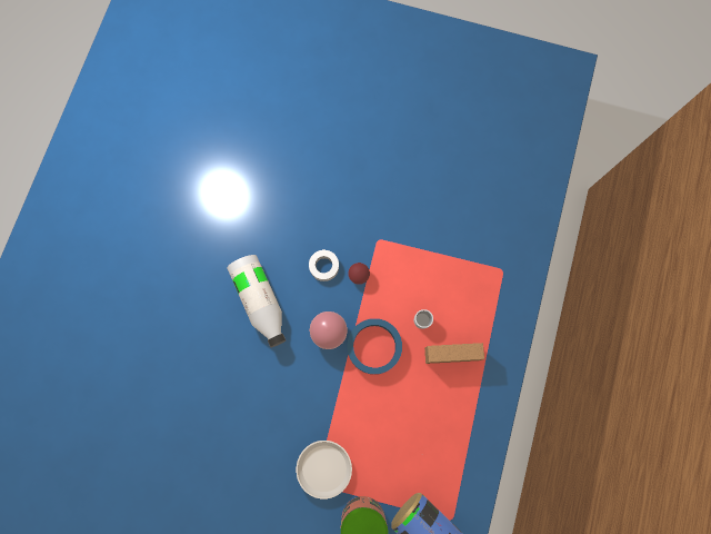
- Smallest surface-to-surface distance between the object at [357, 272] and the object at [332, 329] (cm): 6.6
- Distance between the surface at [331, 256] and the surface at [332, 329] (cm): 14.8
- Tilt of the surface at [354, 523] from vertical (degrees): 90
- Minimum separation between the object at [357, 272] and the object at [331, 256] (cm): 2.0
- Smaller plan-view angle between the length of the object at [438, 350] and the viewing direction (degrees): 86
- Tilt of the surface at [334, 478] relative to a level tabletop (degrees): 1
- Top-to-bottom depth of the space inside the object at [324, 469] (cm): 1.2
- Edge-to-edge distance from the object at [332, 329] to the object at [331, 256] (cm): 6.3
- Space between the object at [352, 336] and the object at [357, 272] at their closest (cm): 6.6
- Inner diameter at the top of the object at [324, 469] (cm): 9.1
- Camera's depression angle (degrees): 78
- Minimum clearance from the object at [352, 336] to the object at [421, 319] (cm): 3.5
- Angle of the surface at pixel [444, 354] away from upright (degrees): 90
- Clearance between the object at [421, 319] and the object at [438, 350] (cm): 3.3
